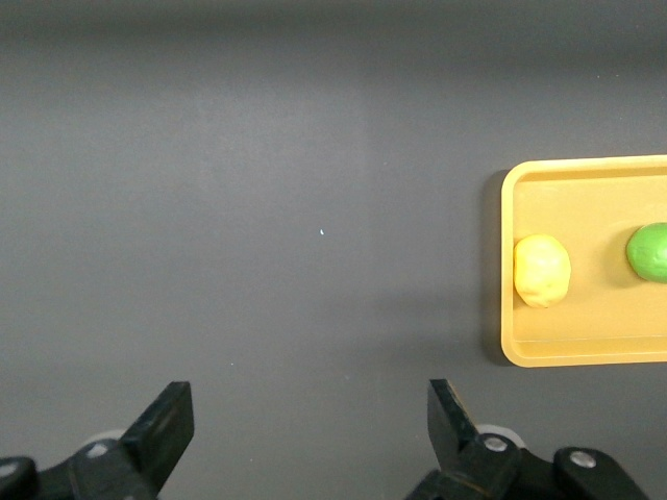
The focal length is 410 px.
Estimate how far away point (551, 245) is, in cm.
49.0
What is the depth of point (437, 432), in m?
0.137
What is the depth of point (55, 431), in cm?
57.1
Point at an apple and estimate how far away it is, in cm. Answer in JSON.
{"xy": [648, 252], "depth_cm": 49.5}
